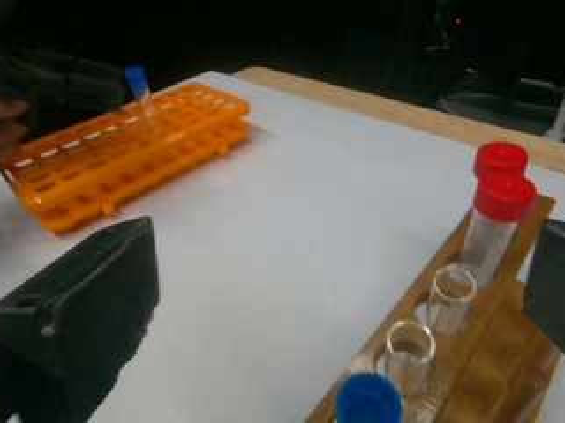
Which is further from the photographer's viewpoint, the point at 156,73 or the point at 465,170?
the point at 156,73

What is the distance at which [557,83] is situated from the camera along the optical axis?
178.3 centimetres

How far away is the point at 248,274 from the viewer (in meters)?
0.300

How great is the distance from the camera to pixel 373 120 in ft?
1.554

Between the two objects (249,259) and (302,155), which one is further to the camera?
(302,155)

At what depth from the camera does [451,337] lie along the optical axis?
14.7cm

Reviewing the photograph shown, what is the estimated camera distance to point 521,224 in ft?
0.619

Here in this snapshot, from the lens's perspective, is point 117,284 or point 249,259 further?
point 249,259

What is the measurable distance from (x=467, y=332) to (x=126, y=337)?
0.129 m

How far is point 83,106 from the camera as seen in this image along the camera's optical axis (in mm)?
316

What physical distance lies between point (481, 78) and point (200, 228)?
2.147 meters

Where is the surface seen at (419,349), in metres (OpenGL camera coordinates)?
(0.047, -0.047, -0.128)

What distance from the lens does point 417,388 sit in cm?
12.9

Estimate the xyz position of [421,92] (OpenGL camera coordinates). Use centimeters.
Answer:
(63.9, 54.8, -172.9)

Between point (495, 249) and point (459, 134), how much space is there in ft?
1.153

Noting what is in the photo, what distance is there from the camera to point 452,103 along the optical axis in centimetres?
183.6

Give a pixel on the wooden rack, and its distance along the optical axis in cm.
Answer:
(491,351), 21.1 cm

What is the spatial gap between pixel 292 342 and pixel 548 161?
349mm
